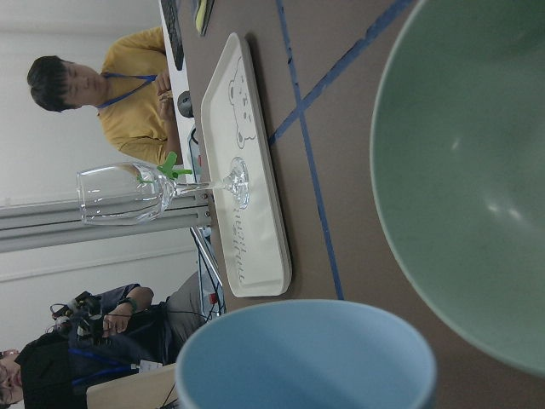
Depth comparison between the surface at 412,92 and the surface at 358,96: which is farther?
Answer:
The surface at 358,96 is the farther one.
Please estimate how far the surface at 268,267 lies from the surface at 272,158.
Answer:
13.3 cm or so.
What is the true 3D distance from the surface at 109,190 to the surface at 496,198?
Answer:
Looks like 39.6 cm.
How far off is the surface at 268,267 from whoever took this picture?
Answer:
Roughly 47.6 cm.
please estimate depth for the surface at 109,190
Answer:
I'd say 45.0 cm.
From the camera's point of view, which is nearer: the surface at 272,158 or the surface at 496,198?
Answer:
The closer one is the surface at 496,198.
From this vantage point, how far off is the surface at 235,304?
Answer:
That's 63.8 cm.
